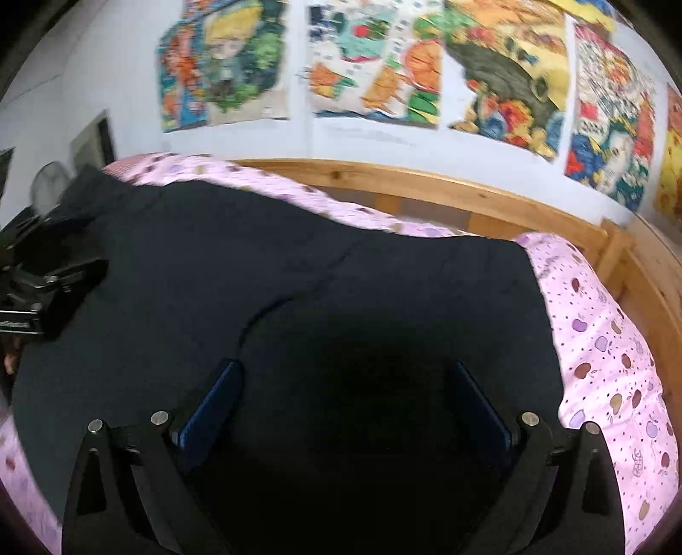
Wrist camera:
Is it more than 3 cm from the camera to the spot at (x=241, y=442)? Return a boolean.
true

I need the depth offset of the spot at (x=340, y=330) relative to the spot at (x=475, y=386), please.
3.6 cm farther.

what's the real distance the spot at (x=241, y=442) to the spot at (x=475, y=386)
Roughly 9.2 cm.

Estimate depth: the spot at (x=465, y=165).
Somewhere near 42.0 cm.

Compare the depth of the spot at (x=424, y=98) and the spot at (x=345, y=157). Which is farther?
Looks like the spot at (x=345, y=157).

What's the depth of the spot at (x=392, y=88) in this frame?
It's about 37.5 cm away.

